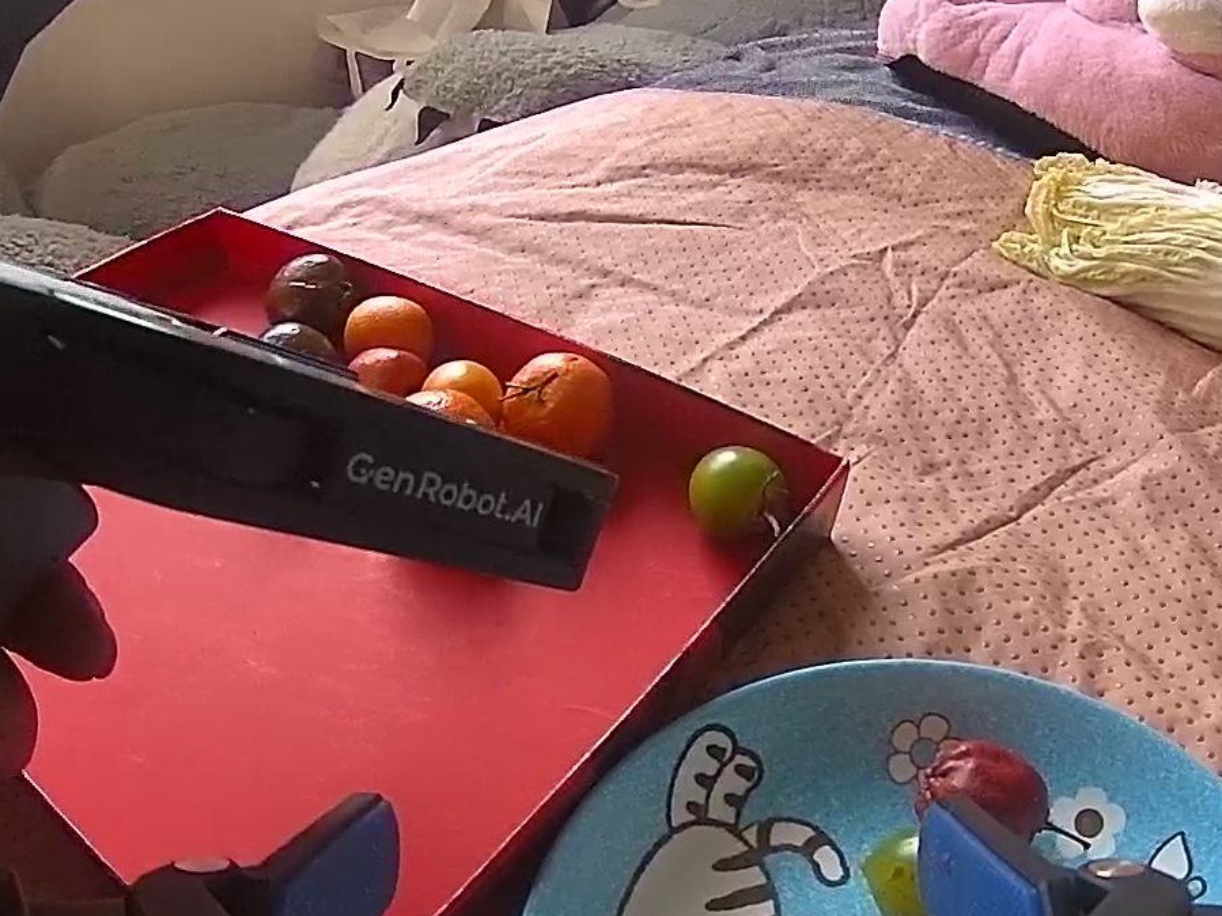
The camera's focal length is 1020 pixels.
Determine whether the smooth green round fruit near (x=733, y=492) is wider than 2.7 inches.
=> No.
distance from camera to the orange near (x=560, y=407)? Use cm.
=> It's about 33.9 centimeters away.
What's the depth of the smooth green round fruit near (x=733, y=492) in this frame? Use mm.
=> It's roughly 321 millimeters from the lens.
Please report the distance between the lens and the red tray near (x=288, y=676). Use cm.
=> Looks like 28.5 centimeters.
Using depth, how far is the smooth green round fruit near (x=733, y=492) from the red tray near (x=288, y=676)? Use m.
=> Looks like 0.148 meters.
